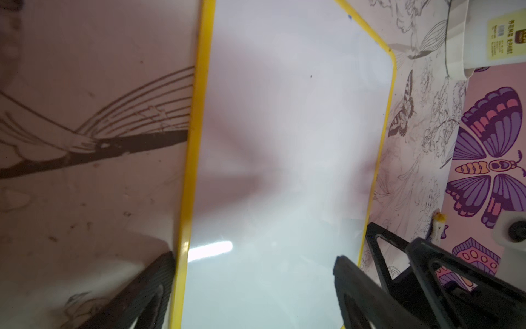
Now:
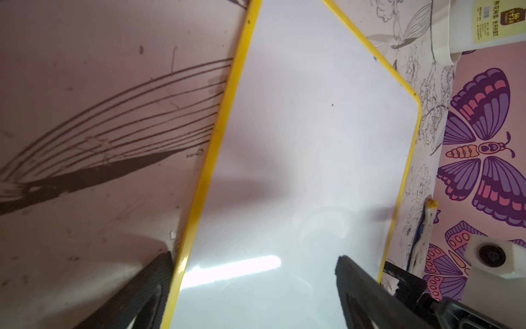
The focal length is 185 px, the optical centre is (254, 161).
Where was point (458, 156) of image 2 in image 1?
[467, 172]
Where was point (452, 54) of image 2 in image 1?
[466, 70]
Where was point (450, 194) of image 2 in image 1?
[459, 210]
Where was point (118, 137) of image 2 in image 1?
[172, 111]
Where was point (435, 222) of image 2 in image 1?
[442, 237]
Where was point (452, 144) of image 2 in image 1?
[462, 159]
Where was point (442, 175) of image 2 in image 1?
[451, 190]
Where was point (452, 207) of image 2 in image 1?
[461, 223]
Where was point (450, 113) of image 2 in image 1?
[461, 128]
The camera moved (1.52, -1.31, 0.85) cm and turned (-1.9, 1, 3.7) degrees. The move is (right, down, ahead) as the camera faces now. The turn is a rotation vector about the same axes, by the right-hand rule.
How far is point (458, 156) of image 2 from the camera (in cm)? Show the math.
Match in image 1: (467, 172)
Lens distortion: small
Without the rotation = (467, 172) rotated by (1.9, -1, -3.7) degrees = (460, 152)
Disparity in y = 152 - 156 = -4 px, too small to triangulate
Depth ≈ 47.4 cm
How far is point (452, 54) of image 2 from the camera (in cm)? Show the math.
Match in image 1: (466, 70)
Lens distortion: small, but non-square pixels can throw off triangulation
Depth ≈ 32.2 cm
